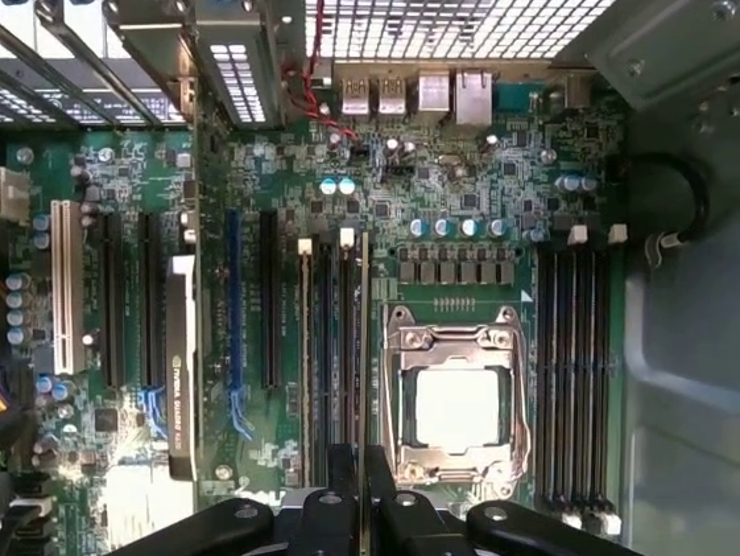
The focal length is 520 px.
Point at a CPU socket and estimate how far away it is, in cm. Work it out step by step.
Location: (451, 381)
Edges: (455, 325), (455, 482)
Apparent size = 482 - 325 = 157 px
True size: about 8.2 cm
Depth = focal length * true size / apparent size = 520 * 8.2 / 157 = 27.2 cm
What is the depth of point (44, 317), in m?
0.267
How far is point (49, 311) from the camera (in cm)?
26.6
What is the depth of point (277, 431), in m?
0.273
